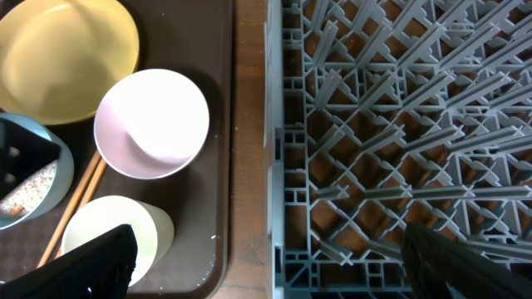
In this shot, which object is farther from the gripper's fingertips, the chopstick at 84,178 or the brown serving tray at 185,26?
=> The brown serving tray.
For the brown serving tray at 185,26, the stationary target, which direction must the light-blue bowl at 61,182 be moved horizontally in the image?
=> Right.
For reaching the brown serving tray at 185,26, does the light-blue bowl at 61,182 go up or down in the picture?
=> Up.
